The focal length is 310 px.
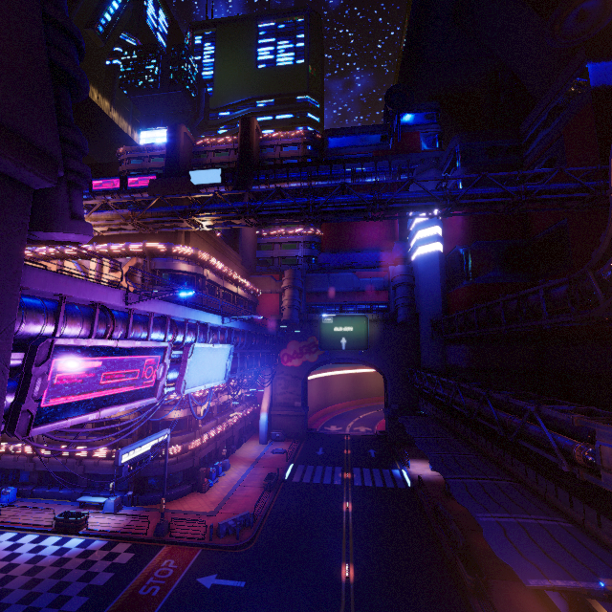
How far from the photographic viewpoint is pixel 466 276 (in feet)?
123

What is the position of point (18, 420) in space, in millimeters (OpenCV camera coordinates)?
(-8452, 3361, 9000)

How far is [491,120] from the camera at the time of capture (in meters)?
63.9

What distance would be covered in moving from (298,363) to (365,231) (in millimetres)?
29455

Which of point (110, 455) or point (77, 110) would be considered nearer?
point (110, 455)

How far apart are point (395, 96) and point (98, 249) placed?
56.0 m

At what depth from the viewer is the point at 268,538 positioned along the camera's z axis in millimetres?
21875

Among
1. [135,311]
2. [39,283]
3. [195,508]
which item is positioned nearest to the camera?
[39,283]

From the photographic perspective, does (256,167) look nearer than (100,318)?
No

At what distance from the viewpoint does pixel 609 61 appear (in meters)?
27.8

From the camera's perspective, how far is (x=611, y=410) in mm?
25359

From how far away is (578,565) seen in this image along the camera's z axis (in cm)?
1078

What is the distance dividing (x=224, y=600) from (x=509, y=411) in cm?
1920

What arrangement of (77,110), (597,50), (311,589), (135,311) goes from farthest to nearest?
(77,110), (597,50), (311,589), (135,311)

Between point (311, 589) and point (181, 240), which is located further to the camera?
point (181, 240)

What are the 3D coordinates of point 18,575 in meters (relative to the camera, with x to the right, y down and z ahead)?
(-17.21, 16.12, 18.33)

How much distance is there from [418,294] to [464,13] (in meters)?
49.2

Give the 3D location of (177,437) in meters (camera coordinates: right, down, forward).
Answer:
(-11.66, 11.92, 27.73)

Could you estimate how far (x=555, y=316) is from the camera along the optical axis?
63.2 ft

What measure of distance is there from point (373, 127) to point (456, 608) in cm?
7068

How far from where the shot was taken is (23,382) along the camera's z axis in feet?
30.3

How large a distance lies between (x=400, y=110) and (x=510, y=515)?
210ft

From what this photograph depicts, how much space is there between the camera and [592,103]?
2712cm
